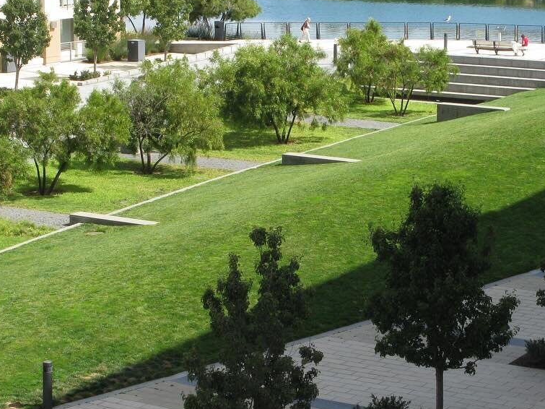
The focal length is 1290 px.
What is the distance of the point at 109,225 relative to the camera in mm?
24379

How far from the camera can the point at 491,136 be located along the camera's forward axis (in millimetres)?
26962

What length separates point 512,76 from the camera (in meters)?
39.4

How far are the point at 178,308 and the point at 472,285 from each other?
638cm

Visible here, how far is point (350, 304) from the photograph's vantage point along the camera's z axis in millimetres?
18637

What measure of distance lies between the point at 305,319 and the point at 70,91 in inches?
657

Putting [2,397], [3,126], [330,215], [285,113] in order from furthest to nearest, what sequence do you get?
[285,113] → [3,126] → [330,215] → [2,397]

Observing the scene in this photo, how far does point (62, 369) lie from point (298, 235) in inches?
251

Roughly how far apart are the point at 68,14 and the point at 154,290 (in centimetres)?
3200

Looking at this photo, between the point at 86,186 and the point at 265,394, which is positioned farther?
the point at 86,186

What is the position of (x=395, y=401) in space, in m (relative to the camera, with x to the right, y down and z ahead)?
(1.34, 2.15, 14.22)

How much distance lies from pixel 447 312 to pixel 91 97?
1628 cm

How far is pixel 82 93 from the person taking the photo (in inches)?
1565

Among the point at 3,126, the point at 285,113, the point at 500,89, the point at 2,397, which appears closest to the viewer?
the point at 2,397

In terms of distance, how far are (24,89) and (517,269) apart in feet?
39.3

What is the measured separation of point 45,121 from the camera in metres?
26.7

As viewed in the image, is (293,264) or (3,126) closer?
(293,264)

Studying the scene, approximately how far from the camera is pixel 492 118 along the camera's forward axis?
99.8 feet

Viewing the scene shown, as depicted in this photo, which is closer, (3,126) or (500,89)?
(3,126)

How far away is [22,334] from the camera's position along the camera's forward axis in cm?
1739

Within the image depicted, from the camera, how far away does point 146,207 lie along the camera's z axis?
85.2ft

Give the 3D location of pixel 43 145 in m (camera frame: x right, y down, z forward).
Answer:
(-4.76, -1.22, 26.87)

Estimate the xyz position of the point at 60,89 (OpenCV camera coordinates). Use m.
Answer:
(-4.52, -2.44, 27.54)
